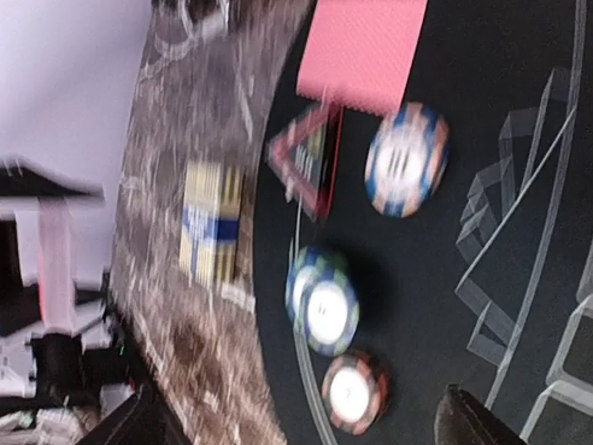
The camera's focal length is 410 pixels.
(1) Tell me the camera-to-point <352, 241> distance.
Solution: 21.7 centimetres.
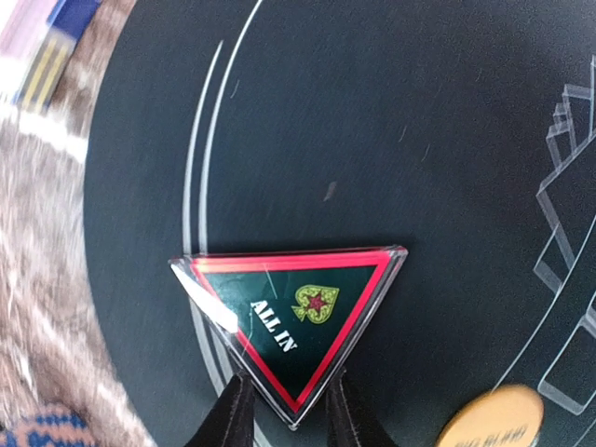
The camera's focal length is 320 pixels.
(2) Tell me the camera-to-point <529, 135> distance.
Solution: 8.5 centimetres.
